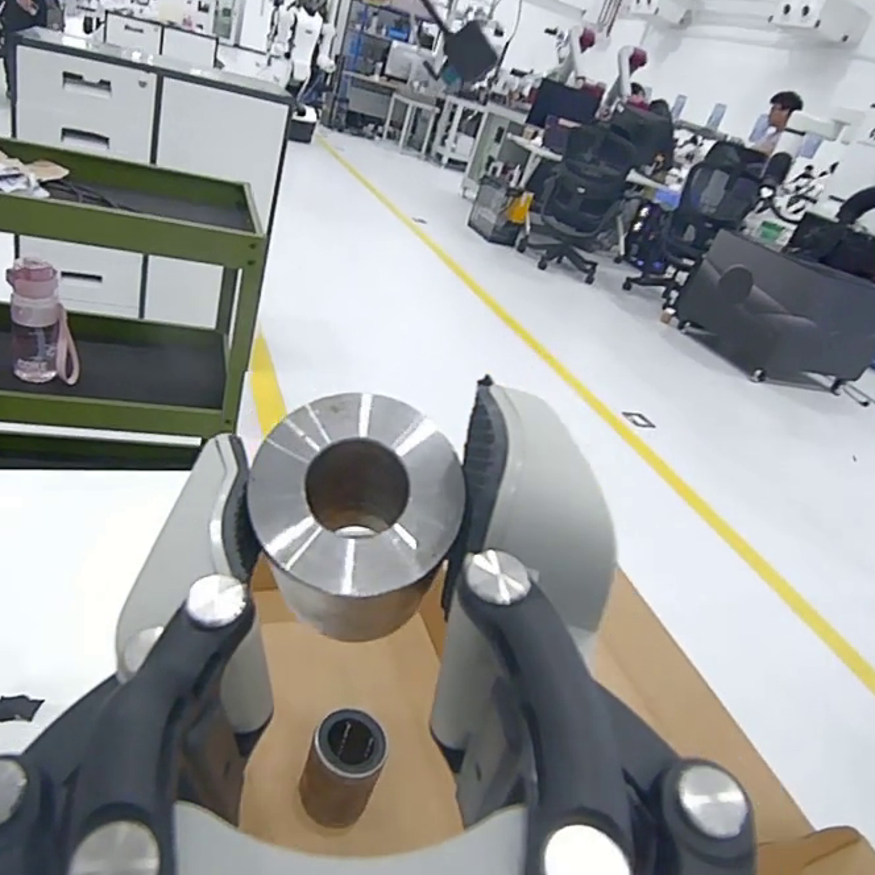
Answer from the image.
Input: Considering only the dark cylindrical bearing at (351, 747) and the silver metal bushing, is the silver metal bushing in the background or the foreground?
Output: The foreground
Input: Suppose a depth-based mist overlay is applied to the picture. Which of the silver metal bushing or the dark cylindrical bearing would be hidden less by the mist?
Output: The silver metal bushing
